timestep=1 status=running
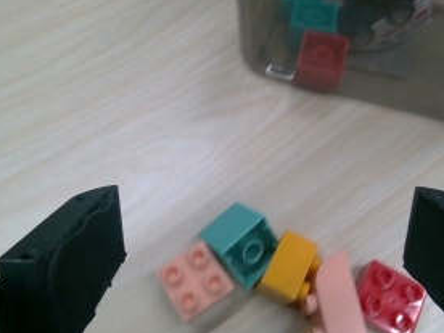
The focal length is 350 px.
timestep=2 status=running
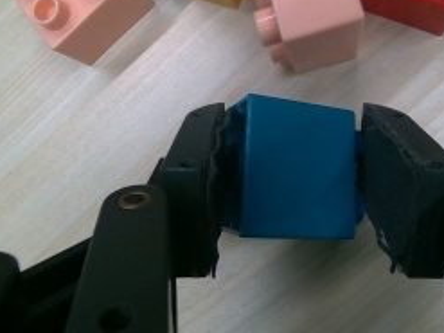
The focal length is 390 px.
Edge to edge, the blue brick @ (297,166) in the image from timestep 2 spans 1.1 inches.
